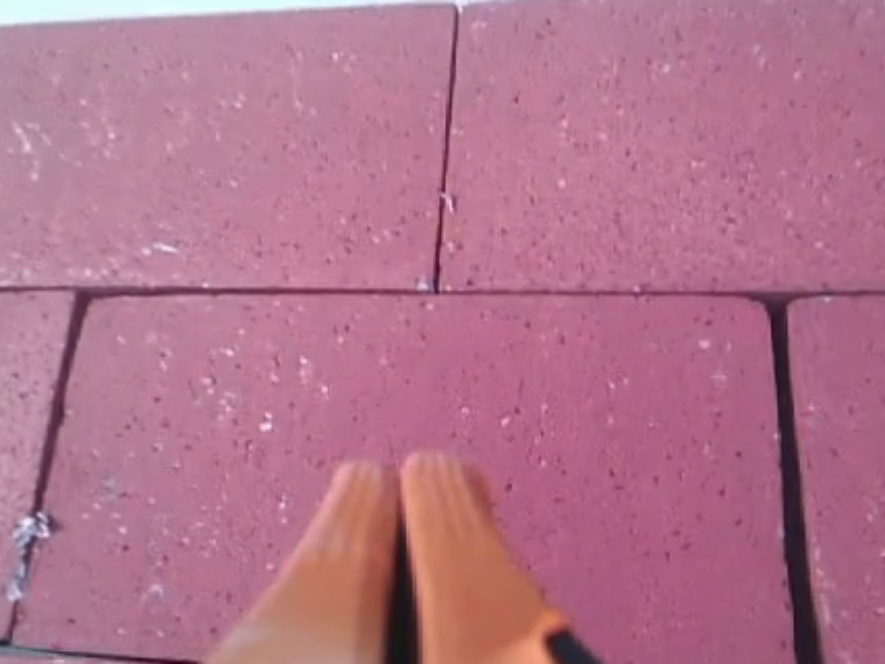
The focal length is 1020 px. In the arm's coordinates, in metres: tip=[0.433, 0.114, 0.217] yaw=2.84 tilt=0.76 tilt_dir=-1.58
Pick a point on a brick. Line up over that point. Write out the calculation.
Brick: pixel (865, 131)
Spot straight below the gripper: (569, 605)
Gap right in the picture ≈ 0.101 m
Gap up in the picture ≈ 0.147 m
Picture right, in the arm's axes = (cos(yaw), sin(yaw)) = (cos(2.84), sin(2.84)) = (-0.955, 0.297)
Picture up, in the arm's axes = (-sin(yaw), cos(yaw)) = (-0.297, -0.955)
Move = gap right × picture right + gap up × picture up = 0.101 × (-0.955, 0.297) + 0.147 × (-0.297, -0.955) = (-0.140, -0.110) m
Target = tip + move = (0.433, 0.114) + (-0.140, -0.110) = (0.293, 0.004) m
Length of the move = √((-0.140)² + (-0.110)²) = 0.178 m
Lined up already (within 0.02 m)? 0.178 ≥ 0.02, so no
